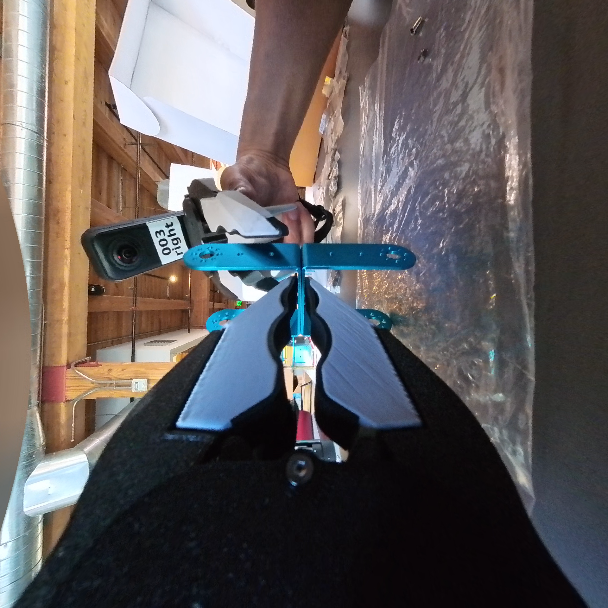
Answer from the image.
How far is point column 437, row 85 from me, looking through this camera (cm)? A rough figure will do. 13
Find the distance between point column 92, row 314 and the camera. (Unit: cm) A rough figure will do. 368
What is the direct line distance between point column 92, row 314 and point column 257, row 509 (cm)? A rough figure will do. 474
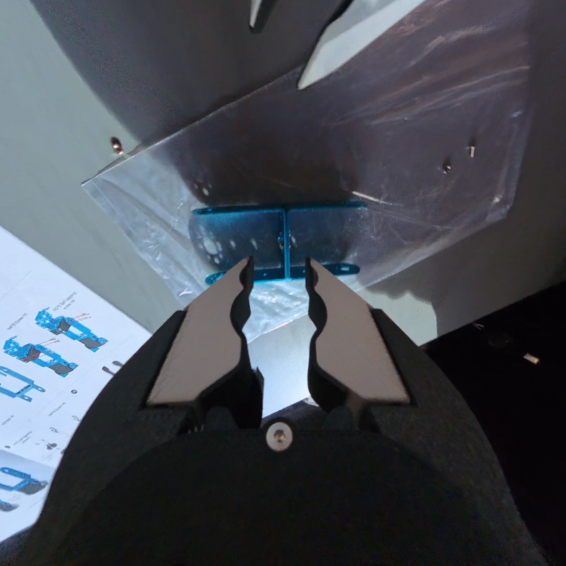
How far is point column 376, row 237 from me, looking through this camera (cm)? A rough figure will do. 21
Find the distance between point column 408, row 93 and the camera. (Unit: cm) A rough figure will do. 17
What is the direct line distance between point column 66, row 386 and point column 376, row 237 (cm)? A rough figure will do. 32
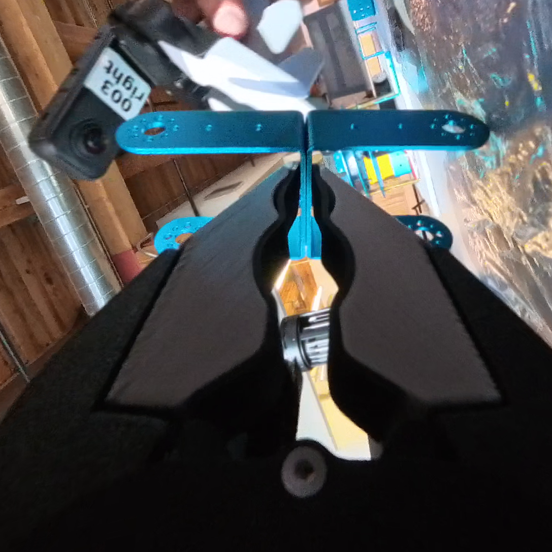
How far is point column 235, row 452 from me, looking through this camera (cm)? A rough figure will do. 9
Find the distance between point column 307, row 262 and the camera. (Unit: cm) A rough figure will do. 292
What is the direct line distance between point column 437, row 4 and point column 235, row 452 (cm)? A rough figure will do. 17
